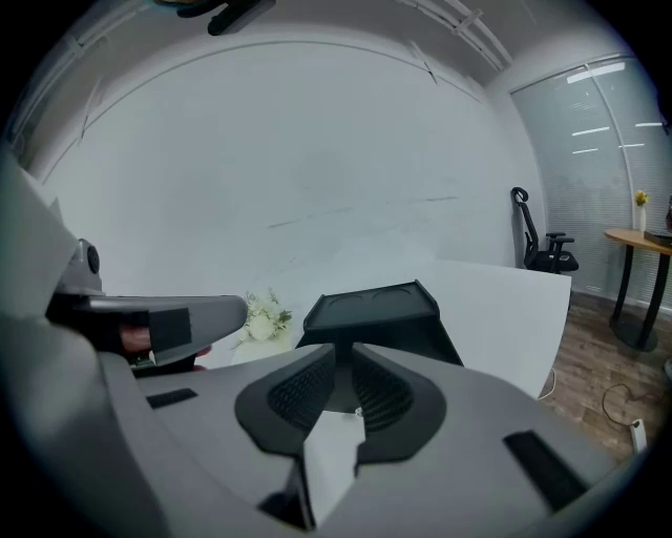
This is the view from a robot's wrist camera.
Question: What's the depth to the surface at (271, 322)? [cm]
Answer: 35.1

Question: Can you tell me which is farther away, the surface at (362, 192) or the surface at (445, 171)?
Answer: surface at (445, 171)

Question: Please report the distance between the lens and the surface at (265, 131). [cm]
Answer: 43.6

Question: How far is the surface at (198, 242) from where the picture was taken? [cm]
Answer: 42.4

